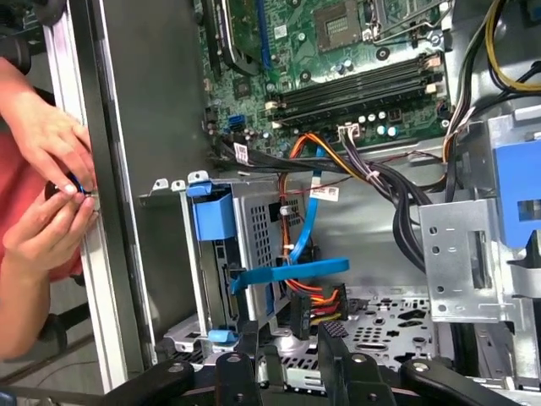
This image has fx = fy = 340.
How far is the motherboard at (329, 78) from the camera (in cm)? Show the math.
Actual size ≈ 24.9 cm
Endpoints: (204, 78), (445, 78)
Size in the image = 445 - 204 = 241 px
Depth = focal length × actual size / size in the image = 340 × 24.9 / 241 = 35.1 cm
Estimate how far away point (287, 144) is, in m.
0.348
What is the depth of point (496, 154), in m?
0.147
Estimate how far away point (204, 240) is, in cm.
24.0
